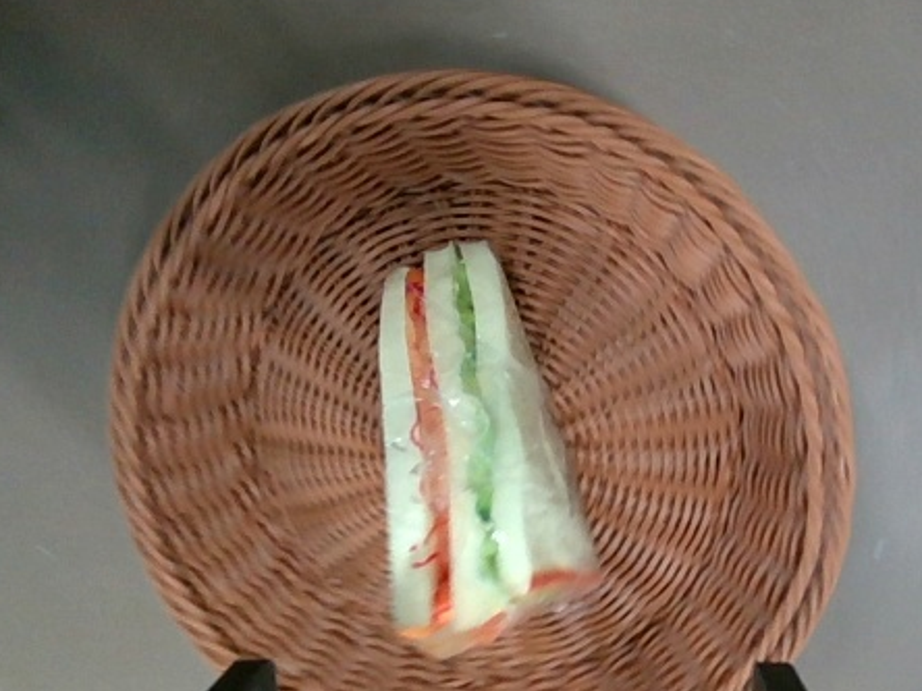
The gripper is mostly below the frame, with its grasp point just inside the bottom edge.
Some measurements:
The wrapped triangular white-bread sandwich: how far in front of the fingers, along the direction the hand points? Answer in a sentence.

To be level with the wrapped triangular white-bread sandwich, the gripper must still advance 10.7 centimetres.

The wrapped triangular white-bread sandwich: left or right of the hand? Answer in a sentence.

In this image, the wrapped triangular white-bread sandwich sits on the gripper's left.

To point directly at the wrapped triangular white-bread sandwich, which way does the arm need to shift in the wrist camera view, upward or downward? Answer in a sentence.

Aiming the end effector at the wrapped triangular white-bread sandwich requires, in the camera image, a move up.

